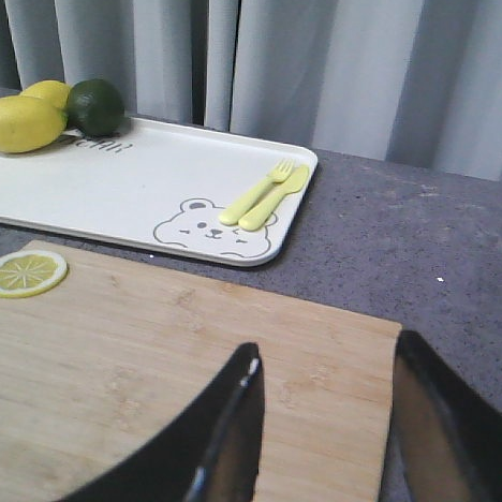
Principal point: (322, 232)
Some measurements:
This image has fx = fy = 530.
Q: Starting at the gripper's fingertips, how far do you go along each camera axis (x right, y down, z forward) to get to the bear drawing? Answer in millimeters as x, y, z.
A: [-130, -35, 404]
